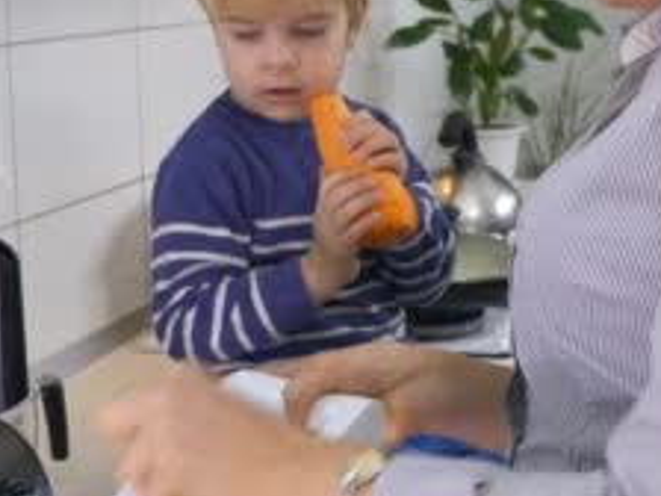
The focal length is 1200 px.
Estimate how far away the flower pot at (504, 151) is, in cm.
259.2
